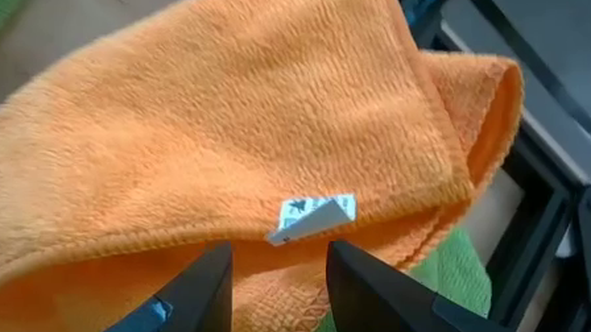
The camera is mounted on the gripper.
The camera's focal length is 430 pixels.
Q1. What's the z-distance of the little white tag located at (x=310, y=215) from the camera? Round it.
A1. 12 cm.

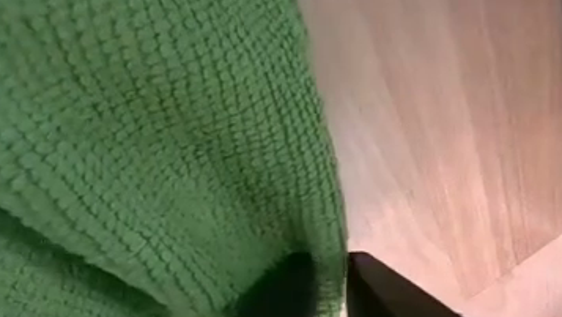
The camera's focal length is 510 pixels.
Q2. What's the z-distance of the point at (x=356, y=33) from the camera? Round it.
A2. 10 cm.

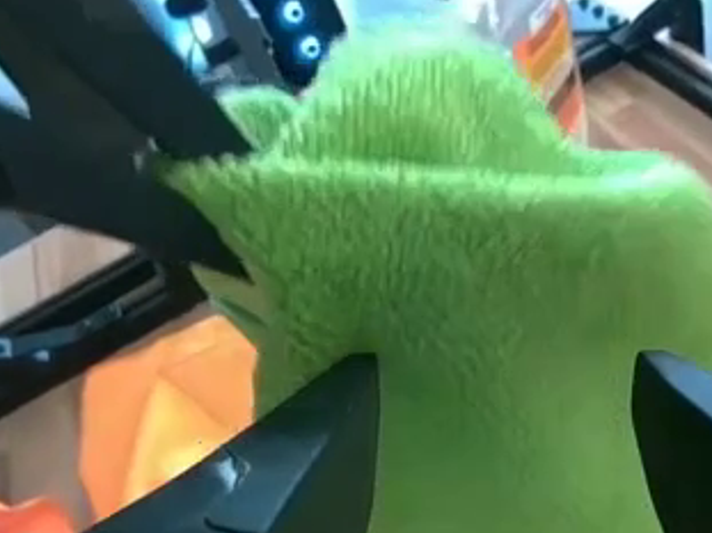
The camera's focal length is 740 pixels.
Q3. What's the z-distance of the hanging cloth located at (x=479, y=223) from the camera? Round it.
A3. 10 cm.

